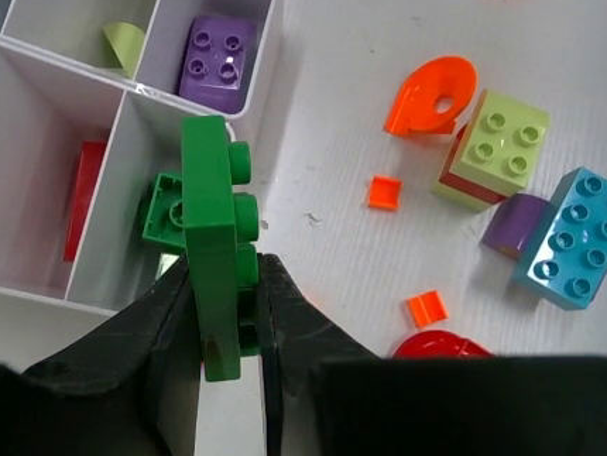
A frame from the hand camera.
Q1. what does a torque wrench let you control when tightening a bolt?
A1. how much turning force is applied

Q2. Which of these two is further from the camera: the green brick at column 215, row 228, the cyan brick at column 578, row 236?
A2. It's the cyan brick.

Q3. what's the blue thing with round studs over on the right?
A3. it's a toy building brick.

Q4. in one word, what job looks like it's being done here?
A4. sorting

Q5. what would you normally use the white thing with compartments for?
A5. it's for keeping small things separated and organized.

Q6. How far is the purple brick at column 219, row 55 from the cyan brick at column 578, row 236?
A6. roughly 7.9 inches

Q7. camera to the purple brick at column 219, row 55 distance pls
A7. Around 11.1 inches.

